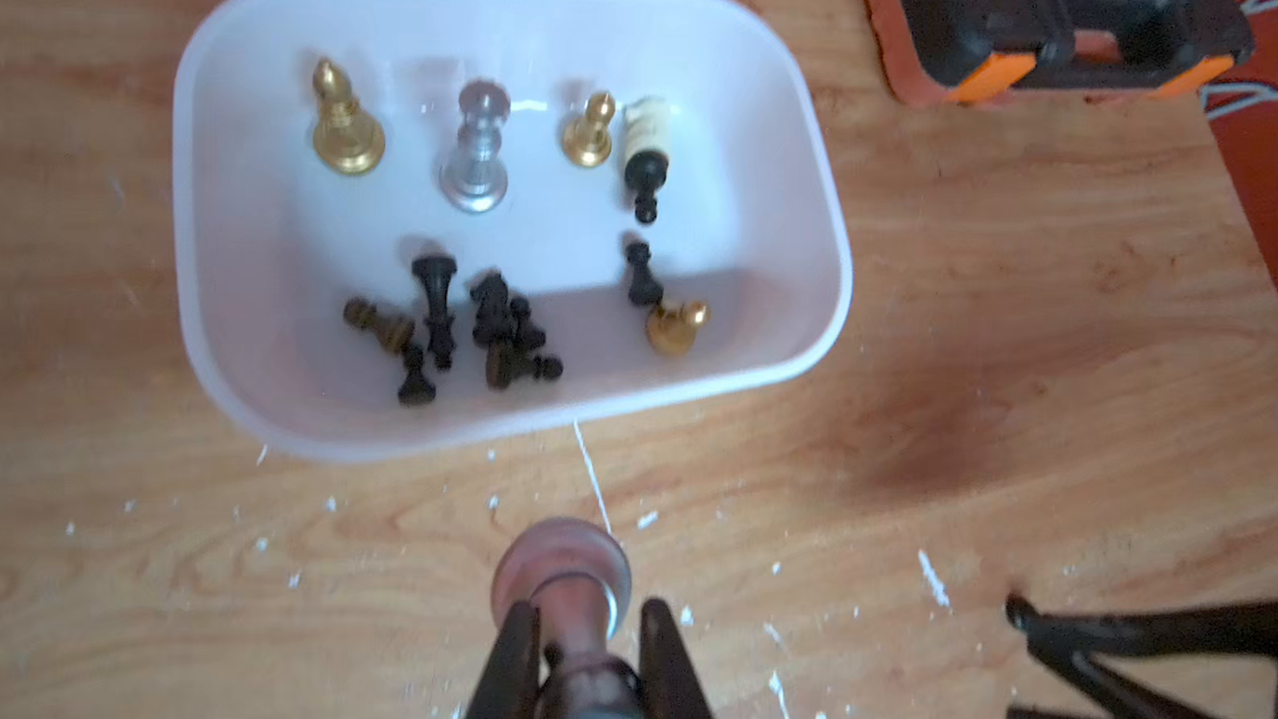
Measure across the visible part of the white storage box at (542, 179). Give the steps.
Actual size: about 24.6 cm
Opposite edges: (176, 245), (818, 130)
Apparent size = sqrt((818 - 176)^2 + (245 - 130)^2) = 652 px
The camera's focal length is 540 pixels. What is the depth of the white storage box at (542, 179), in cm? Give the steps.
Distance from the camera = focal length * actual size / apparent size = 540 * 24.6 / 652 = 20.4 cm
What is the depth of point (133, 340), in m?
0.214
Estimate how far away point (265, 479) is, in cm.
21.5
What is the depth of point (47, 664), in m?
0.187
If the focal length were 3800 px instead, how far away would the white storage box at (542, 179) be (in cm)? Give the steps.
Distance from the camera = focal length * actual size / apparent size = 3800 * 24.6 / 652 = 143.4 cm
